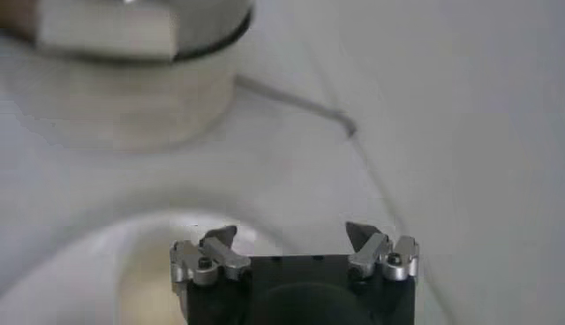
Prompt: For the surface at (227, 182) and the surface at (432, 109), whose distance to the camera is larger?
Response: The surface at (432, 109)

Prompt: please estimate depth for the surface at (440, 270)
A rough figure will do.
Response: 40 cm

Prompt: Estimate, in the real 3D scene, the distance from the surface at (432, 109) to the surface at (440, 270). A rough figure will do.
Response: 24 cm

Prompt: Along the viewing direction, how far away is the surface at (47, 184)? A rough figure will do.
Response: 31 cm

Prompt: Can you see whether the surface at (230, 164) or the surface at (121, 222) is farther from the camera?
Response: The surface at (230, 164)

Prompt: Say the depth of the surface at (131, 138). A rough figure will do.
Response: 36 cm

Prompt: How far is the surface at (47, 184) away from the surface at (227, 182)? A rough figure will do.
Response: 19 cm

